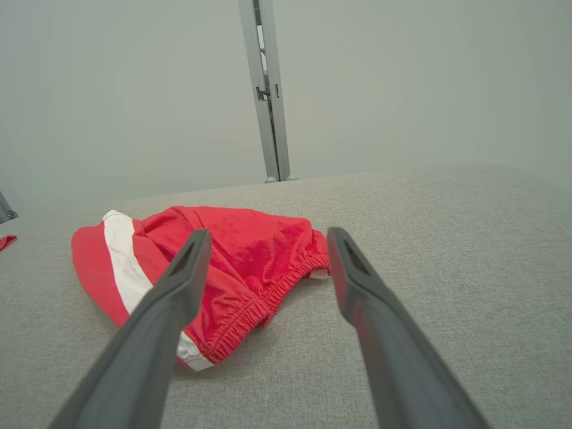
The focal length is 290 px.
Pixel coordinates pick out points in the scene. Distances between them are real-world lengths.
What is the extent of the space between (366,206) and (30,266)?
48.9cm

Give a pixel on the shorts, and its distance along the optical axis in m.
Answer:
(247,251), 0.309 m

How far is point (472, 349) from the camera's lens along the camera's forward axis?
0.238 metres

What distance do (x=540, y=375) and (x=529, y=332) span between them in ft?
0.117

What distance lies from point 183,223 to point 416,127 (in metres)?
0.732

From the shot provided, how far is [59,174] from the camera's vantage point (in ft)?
3.010

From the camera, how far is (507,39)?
72.2cm

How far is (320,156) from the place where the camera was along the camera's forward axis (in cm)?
88.1

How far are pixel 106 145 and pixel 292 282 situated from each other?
2.837 feet

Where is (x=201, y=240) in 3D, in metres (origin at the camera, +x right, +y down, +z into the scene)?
(-0.029, 0.009, 0.100)

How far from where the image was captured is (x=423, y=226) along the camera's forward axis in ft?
1.222

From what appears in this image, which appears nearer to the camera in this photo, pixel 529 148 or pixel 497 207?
pixel 497 207

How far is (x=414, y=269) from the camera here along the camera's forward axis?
0.312 m

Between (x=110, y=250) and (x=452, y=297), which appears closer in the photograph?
(x=452, y=297)

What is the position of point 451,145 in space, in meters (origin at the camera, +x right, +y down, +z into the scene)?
(0.458, -0.192, 0.853)

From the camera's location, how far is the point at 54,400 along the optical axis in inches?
8.97

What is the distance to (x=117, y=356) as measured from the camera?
5.9cm

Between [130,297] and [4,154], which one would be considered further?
[4,154]
